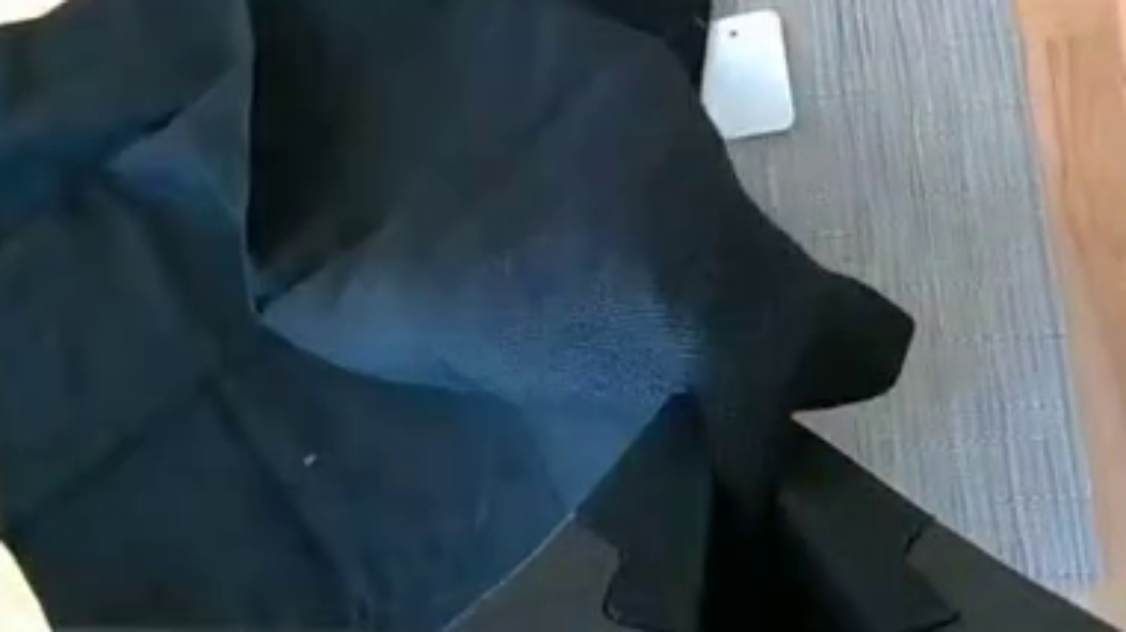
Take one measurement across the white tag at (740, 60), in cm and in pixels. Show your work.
True size ≈ 5.0 cm
Opposite edges: (734, 15), (752, 135)
Size in pixels = √((752 - 734)² + (135 - 15)²) = 121 px
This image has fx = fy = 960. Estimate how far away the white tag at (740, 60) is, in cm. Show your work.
Depth = focal length · true size / size in pixels = 960 · 5.0 / 121 = 39.7 cm
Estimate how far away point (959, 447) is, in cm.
33.1
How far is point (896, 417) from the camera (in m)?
0.338
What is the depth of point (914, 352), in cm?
34.1
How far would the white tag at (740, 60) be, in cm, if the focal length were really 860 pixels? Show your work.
Depth = focal length · true size / size in pixels = 860 · 5.0 / 121 = 35.5 cm
